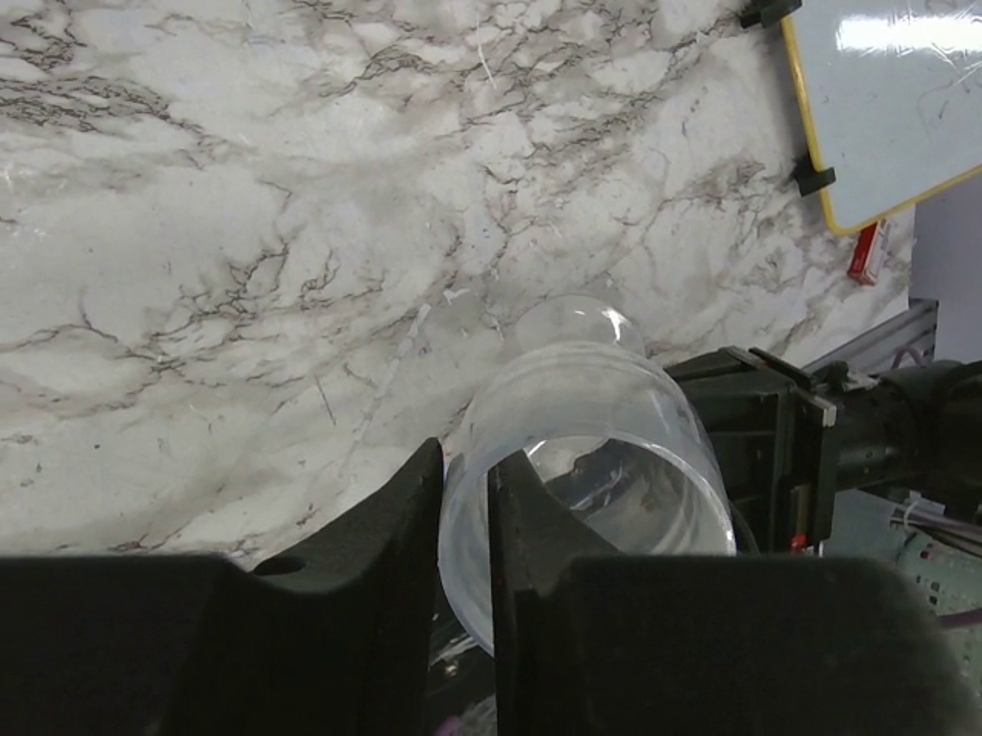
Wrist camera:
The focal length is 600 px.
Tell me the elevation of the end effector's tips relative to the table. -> I'd estimate 0.199 meters.
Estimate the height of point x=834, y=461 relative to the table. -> It's 0.192 meters up.
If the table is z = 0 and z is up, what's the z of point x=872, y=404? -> Its height is 0.188 meters.
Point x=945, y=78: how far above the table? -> Its height is 0.086 meters.
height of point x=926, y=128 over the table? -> It's 0.076 meters up.
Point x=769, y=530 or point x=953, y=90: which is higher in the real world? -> It's point x=769, y=530.
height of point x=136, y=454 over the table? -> It's 0.000 meters up.
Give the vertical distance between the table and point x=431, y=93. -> It's 0.000 meters up.
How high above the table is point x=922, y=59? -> Its height is 0.078 meters.
